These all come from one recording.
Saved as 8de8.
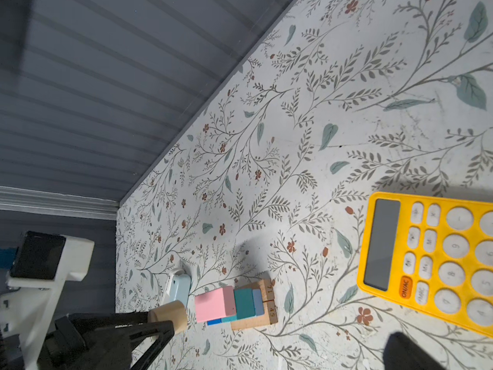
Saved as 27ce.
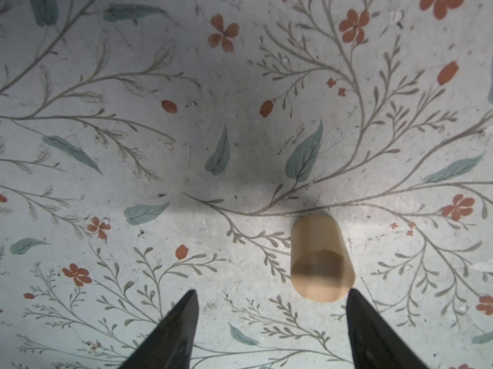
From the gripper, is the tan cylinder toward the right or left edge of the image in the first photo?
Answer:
Left.
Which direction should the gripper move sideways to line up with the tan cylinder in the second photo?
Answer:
Right.
